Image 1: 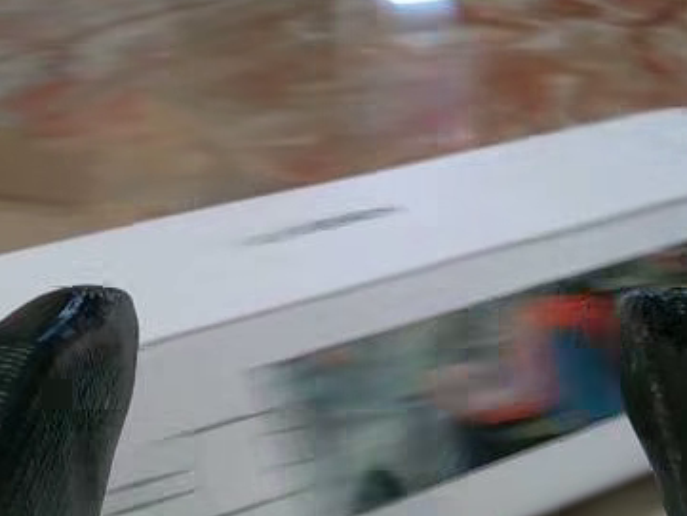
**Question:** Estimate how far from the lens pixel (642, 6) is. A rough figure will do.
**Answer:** about 20 in

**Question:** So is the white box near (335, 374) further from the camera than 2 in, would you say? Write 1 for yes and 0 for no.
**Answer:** 1

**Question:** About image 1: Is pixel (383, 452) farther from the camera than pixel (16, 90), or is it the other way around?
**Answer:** pixel (16, 90)

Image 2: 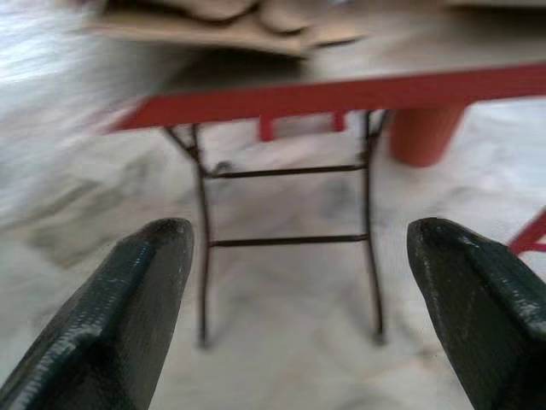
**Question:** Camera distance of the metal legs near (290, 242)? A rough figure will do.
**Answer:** about 31 in

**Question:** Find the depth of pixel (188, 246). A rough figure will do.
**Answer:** about 4 in

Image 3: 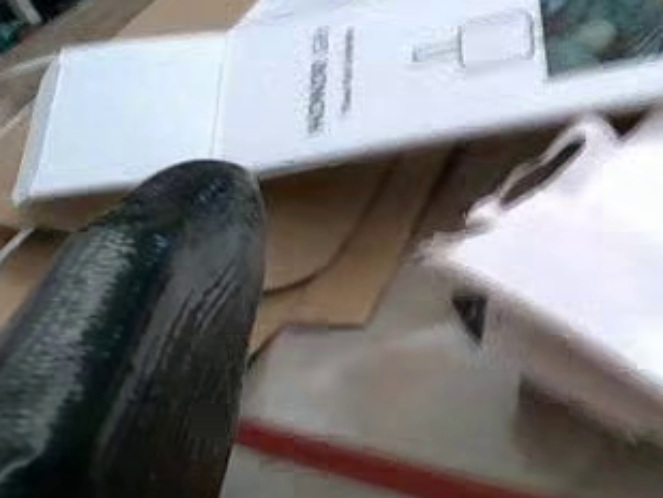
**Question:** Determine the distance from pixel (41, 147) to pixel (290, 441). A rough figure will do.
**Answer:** about 5 in

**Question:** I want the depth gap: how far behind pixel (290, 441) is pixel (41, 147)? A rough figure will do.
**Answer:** about 3 in

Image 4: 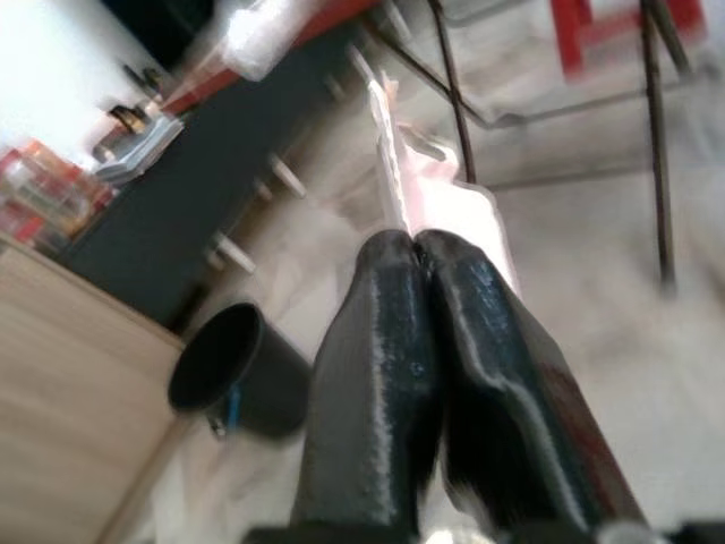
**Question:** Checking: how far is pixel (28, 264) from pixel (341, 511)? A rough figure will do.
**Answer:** about 53 in

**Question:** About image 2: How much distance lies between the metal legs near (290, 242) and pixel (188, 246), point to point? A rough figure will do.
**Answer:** about 28 in

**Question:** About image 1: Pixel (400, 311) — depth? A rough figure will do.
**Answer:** about 6 in

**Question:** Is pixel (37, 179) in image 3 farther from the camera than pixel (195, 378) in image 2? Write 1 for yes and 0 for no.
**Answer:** 0

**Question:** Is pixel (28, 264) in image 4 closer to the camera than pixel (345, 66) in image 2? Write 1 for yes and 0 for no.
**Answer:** 0

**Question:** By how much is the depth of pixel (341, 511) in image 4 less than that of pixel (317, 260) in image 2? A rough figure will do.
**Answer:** 34 in

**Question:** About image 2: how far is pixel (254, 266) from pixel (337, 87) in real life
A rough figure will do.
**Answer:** about 33 in

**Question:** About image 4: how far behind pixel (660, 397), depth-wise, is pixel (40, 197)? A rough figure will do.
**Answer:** about 19 in

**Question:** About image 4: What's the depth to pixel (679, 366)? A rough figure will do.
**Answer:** about 30 in

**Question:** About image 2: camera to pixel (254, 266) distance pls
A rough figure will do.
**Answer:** about 37 in

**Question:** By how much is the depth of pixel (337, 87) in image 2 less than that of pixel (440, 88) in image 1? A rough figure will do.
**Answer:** 11 in

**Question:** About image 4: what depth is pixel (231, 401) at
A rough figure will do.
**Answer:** about 37 in

